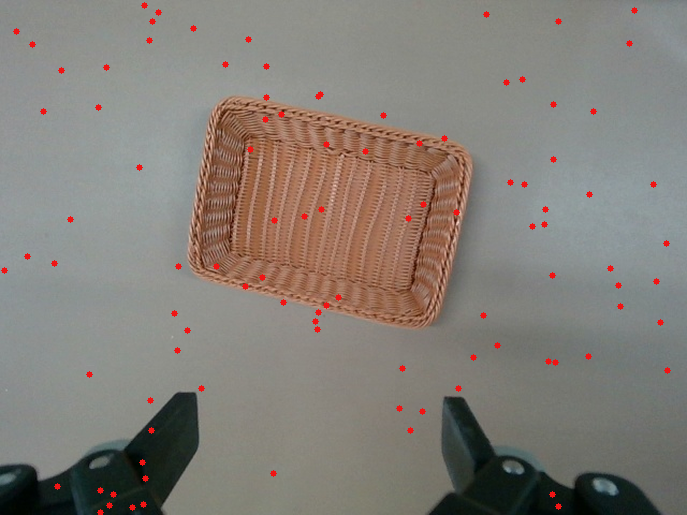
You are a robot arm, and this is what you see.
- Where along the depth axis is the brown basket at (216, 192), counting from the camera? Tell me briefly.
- It's about 56.8 cm away.
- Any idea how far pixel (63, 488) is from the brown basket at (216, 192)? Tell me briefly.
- Around 50.1 cm, point to point.
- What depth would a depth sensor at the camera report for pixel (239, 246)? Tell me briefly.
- Approximately 60.9 cm.
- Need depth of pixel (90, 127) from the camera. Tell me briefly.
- Around 60.9 cm.
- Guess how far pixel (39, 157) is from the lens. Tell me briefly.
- Looks like 61.8 cm.
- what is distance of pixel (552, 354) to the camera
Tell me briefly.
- Roughly 59.6 cm.
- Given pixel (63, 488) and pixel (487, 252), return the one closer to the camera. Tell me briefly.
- Looks like pixel (63, 488).
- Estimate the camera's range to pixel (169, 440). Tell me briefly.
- About 12.7 cm from the camera.
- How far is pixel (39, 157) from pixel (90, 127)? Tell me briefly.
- About 9.4 cm apart.
